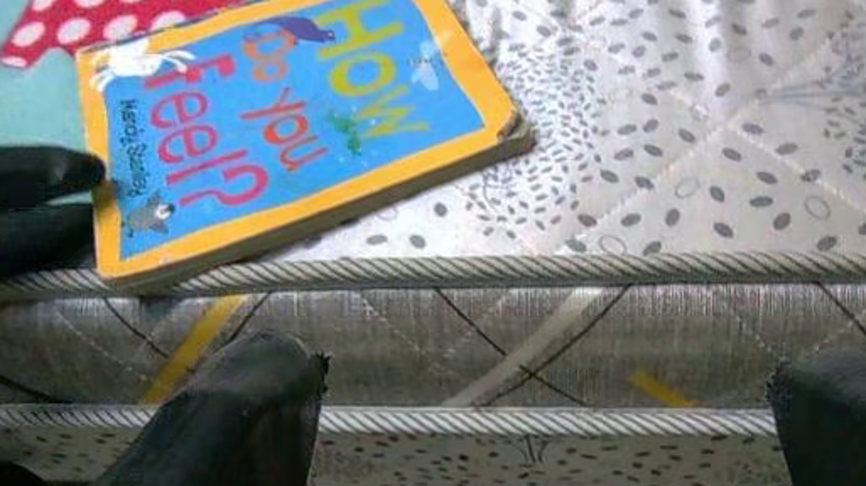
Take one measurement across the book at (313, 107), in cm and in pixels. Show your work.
Physical size: about 17.4 cm
Opposite edges: (108, 170), (481, 56)
Size in the image = sqrt((481 - 108)^2 + (170 - 56)^2) = 390 px
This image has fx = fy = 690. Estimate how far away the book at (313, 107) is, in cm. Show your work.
Distance from the camera = focal length * physical size / size in the image = 690 * 17.4 / 390 = 30.8 cm
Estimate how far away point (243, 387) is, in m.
0.075
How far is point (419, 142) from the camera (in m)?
0.295
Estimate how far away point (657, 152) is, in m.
0.283
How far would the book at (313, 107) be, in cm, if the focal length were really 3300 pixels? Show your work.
Distance from the camera = focal length * physical size / size in the image = 3300 * 17.4 / 390 = 147.2 cm
